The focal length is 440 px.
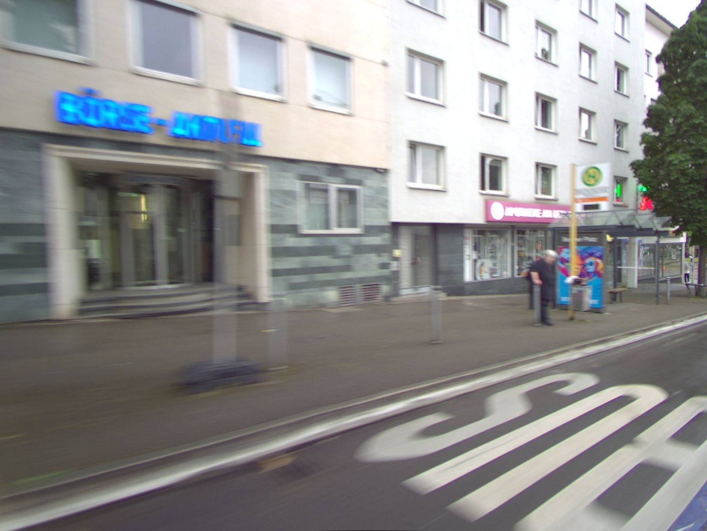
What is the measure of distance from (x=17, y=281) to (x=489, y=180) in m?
15.9

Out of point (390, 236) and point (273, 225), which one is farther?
point (390, 236)

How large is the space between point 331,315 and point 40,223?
5780mm

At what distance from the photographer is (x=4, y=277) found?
312 inches

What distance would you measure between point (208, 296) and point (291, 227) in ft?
8.29

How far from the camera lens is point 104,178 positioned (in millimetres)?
10367

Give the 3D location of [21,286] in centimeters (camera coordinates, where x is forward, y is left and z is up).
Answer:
(806, 588, -35)

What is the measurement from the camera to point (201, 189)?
13.9 metres

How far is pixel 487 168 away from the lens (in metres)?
15.5

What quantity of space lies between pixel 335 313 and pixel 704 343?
7443 mm

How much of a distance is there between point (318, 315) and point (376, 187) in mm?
4332

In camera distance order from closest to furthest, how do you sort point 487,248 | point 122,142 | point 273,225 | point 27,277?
1. point 27,277
2. point 122,142
3. point 273,225
4. point 487,248

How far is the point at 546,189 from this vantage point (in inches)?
712

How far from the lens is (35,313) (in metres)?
8.18

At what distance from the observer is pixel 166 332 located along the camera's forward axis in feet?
25.3

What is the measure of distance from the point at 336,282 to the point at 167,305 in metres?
4.21

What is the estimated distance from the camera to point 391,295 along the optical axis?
42.6 feet

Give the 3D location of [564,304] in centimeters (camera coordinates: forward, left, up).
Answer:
(1207, -594, -105)

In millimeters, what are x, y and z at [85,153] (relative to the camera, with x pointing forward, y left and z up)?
(8526, 5061, 2038)

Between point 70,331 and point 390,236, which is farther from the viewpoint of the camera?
point 390,236

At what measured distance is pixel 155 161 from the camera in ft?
30.3

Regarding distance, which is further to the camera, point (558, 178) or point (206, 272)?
point (558, 178)

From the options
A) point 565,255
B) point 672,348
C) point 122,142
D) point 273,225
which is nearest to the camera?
point 672,348
